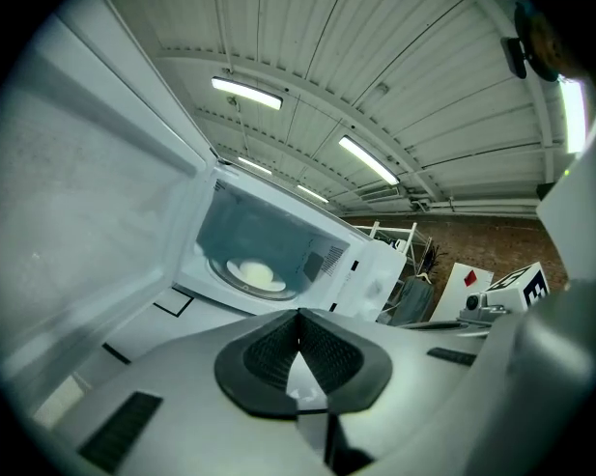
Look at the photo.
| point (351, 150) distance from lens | 78.1 inches |
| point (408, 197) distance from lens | 102.9 inches |
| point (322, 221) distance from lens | 10.4 inches |
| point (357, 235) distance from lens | 11.2 inches |
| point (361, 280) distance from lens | 10.9 inches |
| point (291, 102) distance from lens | 74.5 inches |
